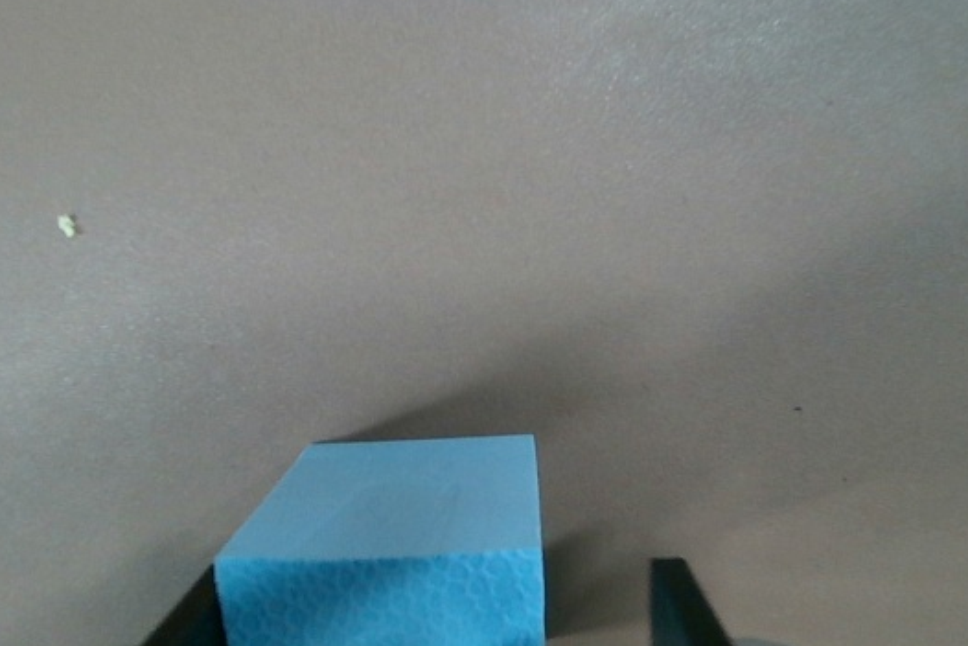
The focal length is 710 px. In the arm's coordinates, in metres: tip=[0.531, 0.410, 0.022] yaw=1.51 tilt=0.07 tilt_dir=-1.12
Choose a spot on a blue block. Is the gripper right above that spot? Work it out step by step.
Blue block: pixel (387, 608)
Where the gripper would land: (450, 576)
Error right in the picture ≈ -0.006 m
Error up in the picture ≈ 0.017 m (measured parallel to the ground, though from here the point appears below the landing spot)
Picture right, in the arm's axes = (cos(yaw), sin(yaw)) = (cos(1.51), sin(1.51)) = (0.061, 0.998)
Picture up, in the arm's axes = (-sin(yaw), cos(yaw)) = (-0.998, 0.061)
Move = error right · picture right + error up · picture up = -0.006 · (0.061, 0.998) + 0.017 · (-0.998, 0.061) = (-0.017, -0.005) m
Goal = tip + move = (0.531, 0.410) + (-0.017, -0.005) = (0.514, 0.405) m
Distance to move = √((-0.017)² + (-0.005)²) = 0.018 m
Lined up (within 0.02 m)? 0.018 < 0.02, so yes
